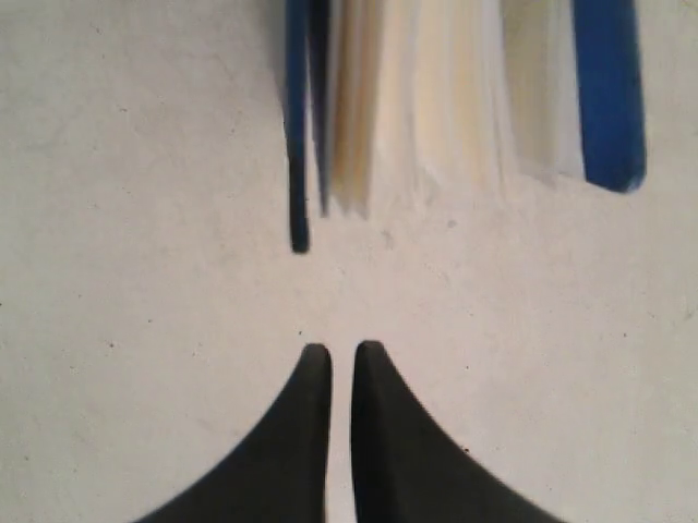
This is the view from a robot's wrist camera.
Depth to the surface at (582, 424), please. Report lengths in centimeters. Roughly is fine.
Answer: 33 centimeters
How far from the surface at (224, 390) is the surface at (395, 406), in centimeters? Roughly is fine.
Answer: 23 centimeters
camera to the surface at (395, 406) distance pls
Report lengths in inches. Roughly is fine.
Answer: 3 inches
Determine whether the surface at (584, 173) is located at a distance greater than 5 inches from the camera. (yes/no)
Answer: yes
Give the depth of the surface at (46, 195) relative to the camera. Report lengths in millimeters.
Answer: 254 millimeters
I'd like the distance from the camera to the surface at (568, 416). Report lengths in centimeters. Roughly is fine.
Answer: 33 centimeters
